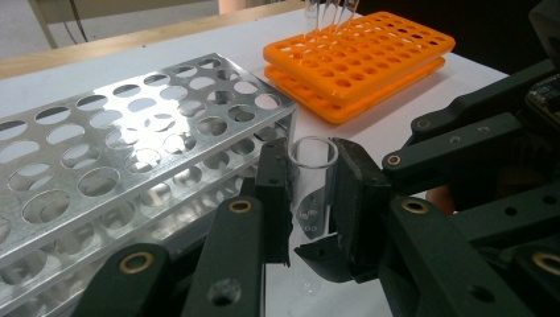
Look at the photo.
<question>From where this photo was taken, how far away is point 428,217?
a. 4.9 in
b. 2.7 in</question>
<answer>b.</answer>
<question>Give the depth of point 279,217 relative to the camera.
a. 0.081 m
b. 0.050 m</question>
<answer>a.</answer>
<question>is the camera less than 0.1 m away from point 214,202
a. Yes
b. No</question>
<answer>b.</answer>
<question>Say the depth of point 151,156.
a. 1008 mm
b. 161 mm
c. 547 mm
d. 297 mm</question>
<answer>b.</answer>
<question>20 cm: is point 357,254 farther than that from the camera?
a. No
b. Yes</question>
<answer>a.</answer>
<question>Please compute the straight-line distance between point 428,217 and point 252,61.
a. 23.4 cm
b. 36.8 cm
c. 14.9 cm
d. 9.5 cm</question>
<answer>b.</answer>
